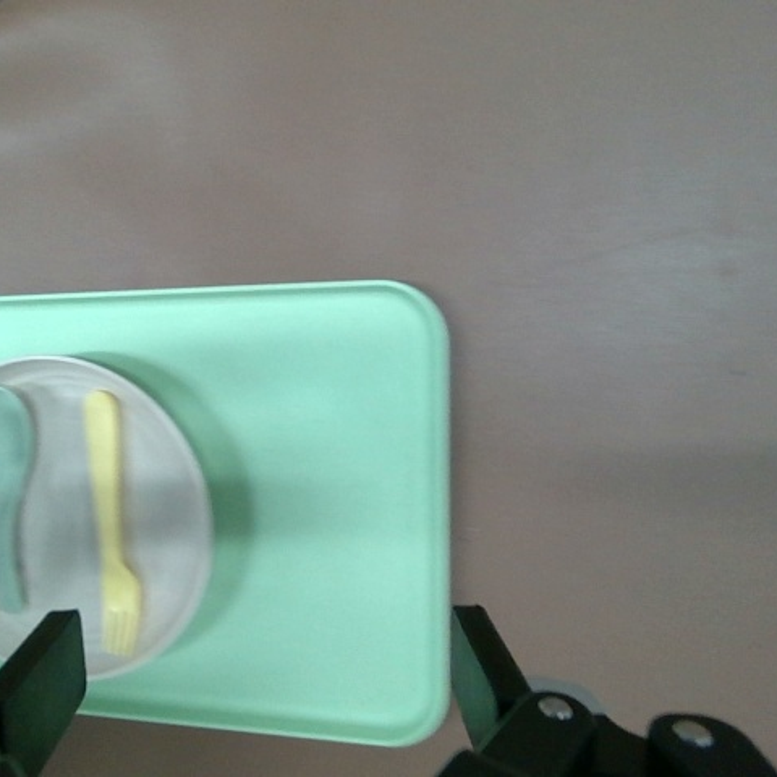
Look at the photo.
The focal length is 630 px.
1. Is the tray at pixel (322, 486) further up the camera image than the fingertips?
yes
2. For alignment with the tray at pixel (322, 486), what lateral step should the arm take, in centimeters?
right: 2.0
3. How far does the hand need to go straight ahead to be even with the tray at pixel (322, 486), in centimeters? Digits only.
19.7
